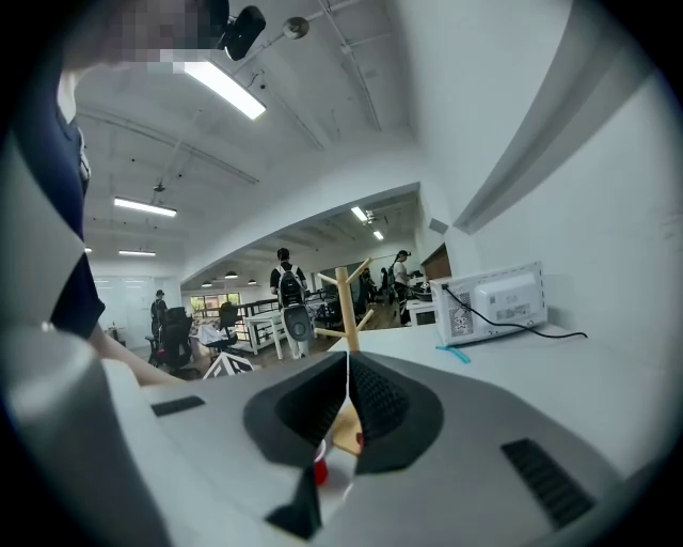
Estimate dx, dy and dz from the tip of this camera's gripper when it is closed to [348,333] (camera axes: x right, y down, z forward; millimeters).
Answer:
(8, 59, 168)

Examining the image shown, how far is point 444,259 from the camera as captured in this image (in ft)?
9.718

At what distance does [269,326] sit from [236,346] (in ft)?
2.796

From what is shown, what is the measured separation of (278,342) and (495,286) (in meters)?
2.848

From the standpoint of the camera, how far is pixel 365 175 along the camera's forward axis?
1996 millimetres

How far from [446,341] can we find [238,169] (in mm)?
3710

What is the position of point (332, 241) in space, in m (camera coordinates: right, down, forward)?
(-0.483, -0.917, 4.934)

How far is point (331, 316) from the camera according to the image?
3.615m

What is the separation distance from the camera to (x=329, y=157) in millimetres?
2192

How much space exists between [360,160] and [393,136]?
0.615 meters

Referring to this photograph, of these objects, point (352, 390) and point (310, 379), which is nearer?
point (310, 379)

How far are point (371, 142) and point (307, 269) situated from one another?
422.7cm

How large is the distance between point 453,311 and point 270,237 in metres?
3.019

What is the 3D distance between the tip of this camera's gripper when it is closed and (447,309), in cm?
54.9

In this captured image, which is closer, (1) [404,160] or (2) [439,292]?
(2) [439,292]

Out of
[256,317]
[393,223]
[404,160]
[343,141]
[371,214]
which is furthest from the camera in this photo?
[393,223]

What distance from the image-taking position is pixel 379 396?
0.235 feet

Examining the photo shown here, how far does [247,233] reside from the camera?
282.4 centimetres

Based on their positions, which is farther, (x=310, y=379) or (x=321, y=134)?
(x=321, y=134)

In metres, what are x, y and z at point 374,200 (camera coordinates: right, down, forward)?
(0.368, -0.999, 2.128)

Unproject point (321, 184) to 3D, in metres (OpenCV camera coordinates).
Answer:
(-0.396, -1.318, 2.233)

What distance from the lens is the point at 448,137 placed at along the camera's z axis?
88.8 cm

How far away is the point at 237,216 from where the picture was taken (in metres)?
2.937

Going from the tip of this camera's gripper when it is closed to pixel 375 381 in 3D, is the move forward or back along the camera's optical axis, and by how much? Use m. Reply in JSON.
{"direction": "back", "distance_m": 0.031}

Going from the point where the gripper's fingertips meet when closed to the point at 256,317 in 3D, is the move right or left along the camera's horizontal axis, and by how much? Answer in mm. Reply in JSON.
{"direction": "left", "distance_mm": 1696}

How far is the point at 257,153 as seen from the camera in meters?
2.161

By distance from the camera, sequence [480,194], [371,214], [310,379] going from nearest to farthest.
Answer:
[310,379] → [480,194] → [371,214]
